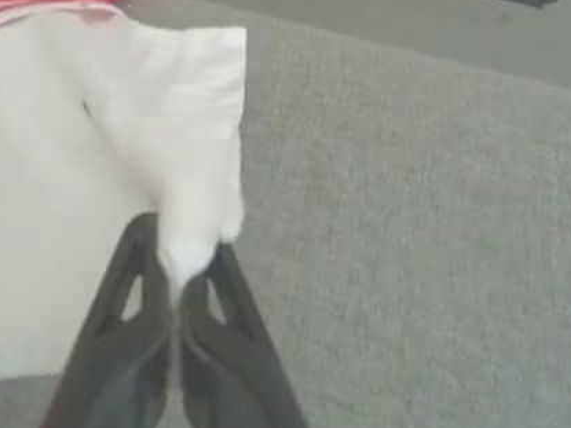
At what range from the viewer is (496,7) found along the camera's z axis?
74.9cm

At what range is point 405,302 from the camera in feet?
0.713

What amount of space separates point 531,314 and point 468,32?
564 mm

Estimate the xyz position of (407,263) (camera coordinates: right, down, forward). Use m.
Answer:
(0.037, 0.015, 0.223)

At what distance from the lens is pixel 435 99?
0.850ft

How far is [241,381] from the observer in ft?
0.251

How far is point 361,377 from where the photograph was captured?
204mm

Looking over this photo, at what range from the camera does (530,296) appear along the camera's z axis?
0.226m

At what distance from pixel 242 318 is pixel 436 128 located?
0.181 meters

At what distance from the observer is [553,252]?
235 mm

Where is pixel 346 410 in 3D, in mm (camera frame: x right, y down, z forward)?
(16, 54, 199)

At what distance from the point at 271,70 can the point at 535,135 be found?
95 millimetres

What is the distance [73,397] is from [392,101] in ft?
0.668

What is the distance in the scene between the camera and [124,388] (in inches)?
2.87

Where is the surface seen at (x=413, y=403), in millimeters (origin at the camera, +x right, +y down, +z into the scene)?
(35, 53, 203)

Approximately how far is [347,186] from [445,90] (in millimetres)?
61

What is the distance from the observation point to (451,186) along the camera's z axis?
0.788ft
